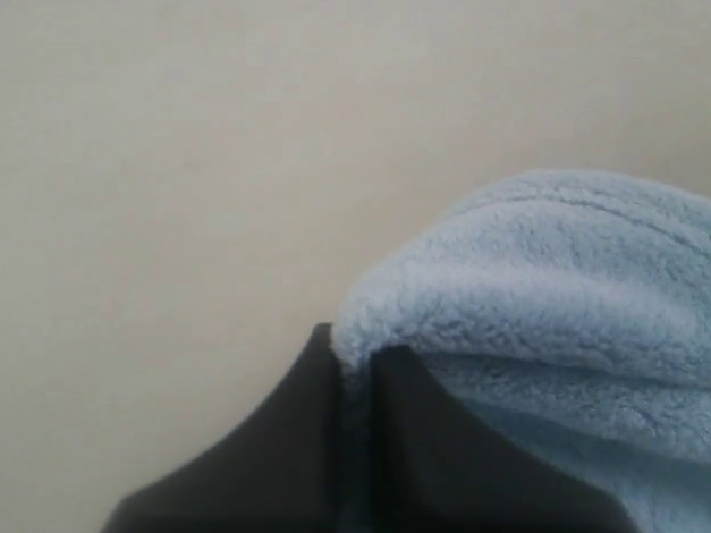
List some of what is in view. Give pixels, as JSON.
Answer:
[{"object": "towel", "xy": [538, 277]}]

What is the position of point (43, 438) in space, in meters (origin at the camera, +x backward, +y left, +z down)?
(-0.307, 0.168, 0.092)

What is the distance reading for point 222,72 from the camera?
1.173ft

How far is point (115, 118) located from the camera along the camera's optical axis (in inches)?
14.45

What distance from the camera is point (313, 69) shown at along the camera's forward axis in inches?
13.41

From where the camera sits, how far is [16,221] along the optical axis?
14.19 inches

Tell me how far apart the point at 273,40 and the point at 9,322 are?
0.24 meters

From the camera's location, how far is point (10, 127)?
15.26 inches

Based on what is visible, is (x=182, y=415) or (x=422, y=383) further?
(x=182, y=415)

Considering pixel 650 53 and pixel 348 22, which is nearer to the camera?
pixel 650 53

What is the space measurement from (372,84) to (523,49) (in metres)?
0.09

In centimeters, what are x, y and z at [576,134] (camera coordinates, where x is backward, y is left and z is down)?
(-28.5, -11.3, -6.8)

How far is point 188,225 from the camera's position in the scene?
0.33 metres

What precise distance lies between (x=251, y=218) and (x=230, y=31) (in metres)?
0.14

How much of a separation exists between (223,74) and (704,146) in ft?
0.90

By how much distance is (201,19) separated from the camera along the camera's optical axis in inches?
14.81

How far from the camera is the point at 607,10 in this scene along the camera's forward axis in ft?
1.00

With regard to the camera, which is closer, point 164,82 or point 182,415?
point 182,415
